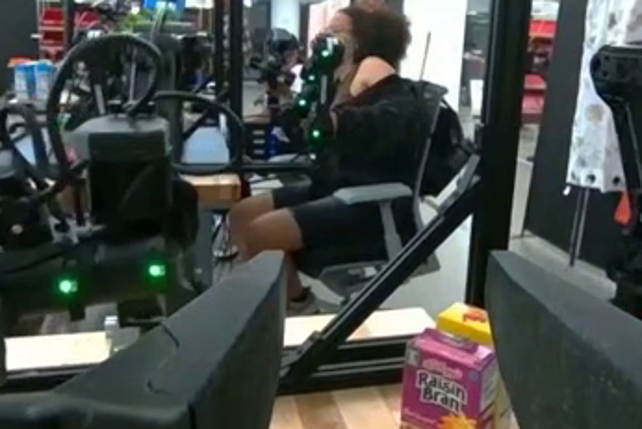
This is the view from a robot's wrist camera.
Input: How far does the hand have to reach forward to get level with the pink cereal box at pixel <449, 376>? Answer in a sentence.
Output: Looking down the gripper's axis, the fingertips are behind the pink cereal box at pixel <449, 376> by 32.8 cm.
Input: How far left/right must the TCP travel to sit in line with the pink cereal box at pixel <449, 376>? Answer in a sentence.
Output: The horizontal offset in the image from the tool tip to the pink cereal box at pixel <449, 376> is 8.3 cm right.
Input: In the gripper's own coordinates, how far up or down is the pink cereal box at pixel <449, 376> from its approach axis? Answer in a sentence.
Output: The gripper's vertical error to the pink cereal box at pixel <449, 376>, expressed in its own frame, is 28.1 cm down.
